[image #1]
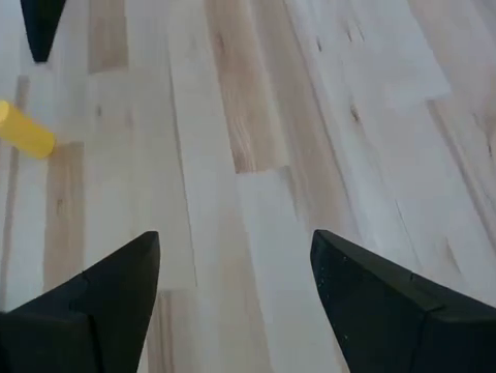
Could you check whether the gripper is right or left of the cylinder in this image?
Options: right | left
right

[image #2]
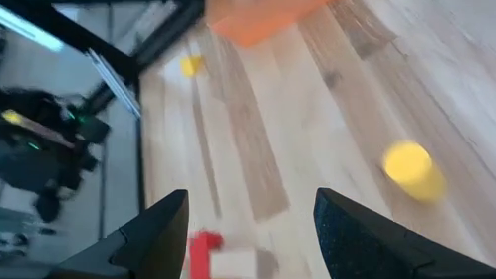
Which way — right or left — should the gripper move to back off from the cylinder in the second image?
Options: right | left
left

